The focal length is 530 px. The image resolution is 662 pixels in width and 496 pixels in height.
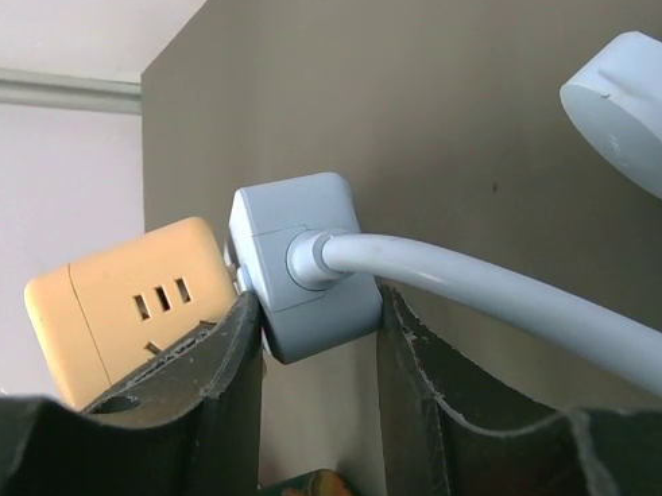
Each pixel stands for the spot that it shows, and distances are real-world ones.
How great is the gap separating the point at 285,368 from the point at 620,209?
0.204m

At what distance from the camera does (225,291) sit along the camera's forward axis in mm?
160

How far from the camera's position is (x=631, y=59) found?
10.2 cm

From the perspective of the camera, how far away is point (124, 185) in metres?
0.603

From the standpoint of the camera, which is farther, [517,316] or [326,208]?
[326,208]

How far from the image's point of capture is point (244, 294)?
0.427ft

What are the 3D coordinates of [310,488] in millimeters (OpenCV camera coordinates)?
(-9, 107, 239)

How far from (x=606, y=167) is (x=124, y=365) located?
143 mm

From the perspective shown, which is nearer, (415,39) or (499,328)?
(499,328)

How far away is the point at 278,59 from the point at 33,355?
0.447 metres

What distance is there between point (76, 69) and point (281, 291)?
518mm

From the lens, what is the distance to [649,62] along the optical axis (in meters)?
0.100

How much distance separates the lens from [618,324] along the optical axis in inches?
3.05

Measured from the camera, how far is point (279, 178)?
29.5cm

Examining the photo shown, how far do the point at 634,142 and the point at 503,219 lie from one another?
63mm

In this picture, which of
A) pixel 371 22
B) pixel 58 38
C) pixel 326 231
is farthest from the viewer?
pixel 58 38

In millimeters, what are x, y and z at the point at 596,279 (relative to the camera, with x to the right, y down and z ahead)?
(72, 9, 141)

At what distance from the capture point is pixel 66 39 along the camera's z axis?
0.455m

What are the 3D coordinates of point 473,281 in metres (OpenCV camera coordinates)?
(0.023, 0.005, 0.085)

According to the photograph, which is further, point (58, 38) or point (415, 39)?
point (58, 38)

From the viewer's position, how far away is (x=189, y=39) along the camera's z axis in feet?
1.375

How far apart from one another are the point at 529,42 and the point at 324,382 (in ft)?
0.582

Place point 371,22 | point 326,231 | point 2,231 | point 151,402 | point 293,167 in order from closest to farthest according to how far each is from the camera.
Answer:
point 151,402 < point 326,231 < point 371,22 < point 293,167 < point 2,231
